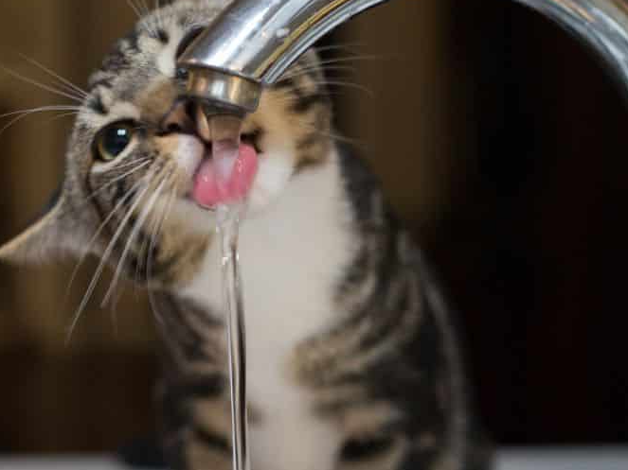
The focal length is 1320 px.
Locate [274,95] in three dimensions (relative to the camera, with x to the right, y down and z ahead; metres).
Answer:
(-0.02, -0.06, 0.57)

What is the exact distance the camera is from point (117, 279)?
592mm

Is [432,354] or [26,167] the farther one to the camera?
[26,167]

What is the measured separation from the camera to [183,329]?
0.65 m

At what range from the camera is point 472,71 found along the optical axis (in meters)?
4.43

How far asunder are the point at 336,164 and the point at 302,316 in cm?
7

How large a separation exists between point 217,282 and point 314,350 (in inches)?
2.5

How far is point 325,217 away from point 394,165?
15.7ft

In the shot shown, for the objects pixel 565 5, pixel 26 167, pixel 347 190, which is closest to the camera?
pixel 565 5

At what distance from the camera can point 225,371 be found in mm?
653

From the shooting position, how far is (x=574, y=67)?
2.86 meters

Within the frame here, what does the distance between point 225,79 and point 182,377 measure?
0.26 meters

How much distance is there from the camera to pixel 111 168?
0.56 m

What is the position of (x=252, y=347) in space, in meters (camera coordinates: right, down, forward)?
(-0.03, 0.05, 0.64)

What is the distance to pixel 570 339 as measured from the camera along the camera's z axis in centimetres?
291

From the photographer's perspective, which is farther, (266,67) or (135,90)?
(135,90)

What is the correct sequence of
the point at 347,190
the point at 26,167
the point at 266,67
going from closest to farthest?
the point at 266,67, the point at 347,190, the point at 26,167

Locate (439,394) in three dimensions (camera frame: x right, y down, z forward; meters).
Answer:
(0.06, 0.08, 0.67)

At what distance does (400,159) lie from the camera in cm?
543

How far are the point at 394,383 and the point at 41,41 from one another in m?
4.77

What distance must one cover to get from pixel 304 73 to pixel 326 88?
21 mm

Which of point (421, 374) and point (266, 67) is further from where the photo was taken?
point (421, 374)

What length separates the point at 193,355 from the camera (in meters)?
0.65
